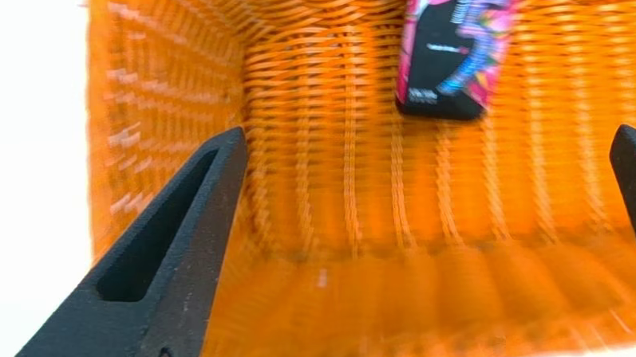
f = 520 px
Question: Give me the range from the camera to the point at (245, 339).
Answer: 0.201 m

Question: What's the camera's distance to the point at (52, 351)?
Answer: 0.070 m

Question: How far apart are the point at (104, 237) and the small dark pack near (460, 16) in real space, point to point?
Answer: 0.158 m

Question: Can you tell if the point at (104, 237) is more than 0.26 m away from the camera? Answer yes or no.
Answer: no

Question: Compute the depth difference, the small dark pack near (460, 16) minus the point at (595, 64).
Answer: -0.051 m

